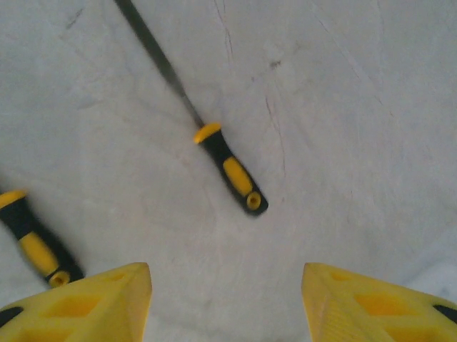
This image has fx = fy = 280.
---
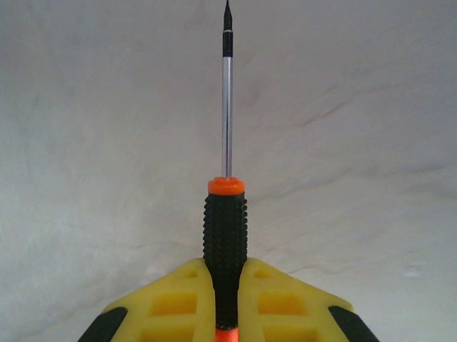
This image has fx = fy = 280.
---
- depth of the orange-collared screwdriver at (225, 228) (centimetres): 8.4
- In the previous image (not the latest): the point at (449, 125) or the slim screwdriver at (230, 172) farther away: point at (449, 125)
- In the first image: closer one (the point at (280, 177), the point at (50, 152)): point at (50, 152)
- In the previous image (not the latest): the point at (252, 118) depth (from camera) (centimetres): 17.2
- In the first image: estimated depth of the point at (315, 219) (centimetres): 19.3
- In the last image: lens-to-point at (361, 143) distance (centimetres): 12.3
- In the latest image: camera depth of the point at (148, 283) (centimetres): 12.5
